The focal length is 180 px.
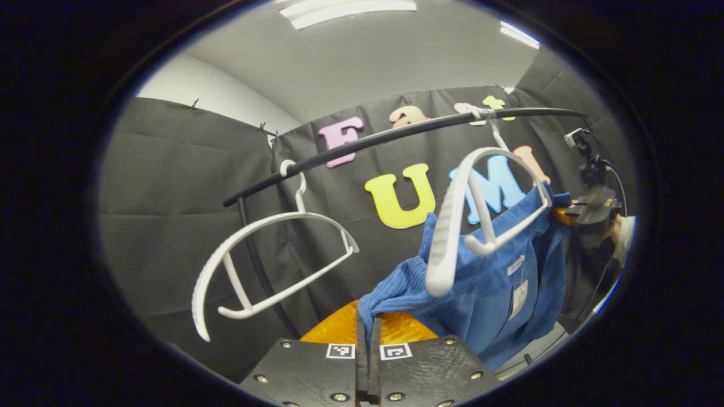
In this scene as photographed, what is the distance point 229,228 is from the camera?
0.65m

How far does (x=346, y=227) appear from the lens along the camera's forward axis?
88.9cm

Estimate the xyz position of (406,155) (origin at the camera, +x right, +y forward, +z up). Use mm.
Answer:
(235, 896, 301)

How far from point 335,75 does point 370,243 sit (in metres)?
2.31

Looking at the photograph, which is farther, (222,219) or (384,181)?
(384,181)

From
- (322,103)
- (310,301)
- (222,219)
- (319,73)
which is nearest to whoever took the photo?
(222,219)

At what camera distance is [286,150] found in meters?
1.09

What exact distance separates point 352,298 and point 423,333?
0.85 meters

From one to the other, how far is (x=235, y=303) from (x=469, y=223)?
110.0 cm

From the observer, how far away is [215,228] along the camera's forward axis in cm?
57.4

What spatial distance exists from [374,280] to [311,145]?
0.95 m

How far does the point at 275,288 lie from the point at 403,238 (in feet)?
2.22

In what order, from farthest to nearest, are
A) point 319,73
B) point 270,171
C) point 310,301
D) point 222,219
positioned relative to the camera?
point 319,73 → point 270,171 → point 310,301 → point 222,219

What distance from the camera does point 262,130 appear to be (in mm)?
1102

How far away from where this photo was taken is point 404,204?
2.780ft

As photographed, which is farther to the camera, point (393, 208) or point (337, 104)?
point (337, 104)

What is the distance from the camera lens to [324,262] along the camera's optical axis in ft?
2.86

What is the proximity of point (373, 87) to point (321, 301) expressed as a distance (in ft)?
9.19

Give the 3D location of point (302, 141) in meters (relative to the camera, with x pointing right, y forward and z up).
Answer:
(-0.394, 1.078, 0.479)

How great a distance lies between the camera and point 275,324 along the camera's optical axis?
1.964 feet

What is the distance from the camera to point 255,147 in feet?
3.25

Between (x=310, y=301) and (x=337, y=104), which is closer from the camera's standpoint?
(x=310, y=301)

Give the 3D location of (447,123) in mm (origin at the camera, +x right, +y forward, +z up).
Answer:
(123, 215, 135)
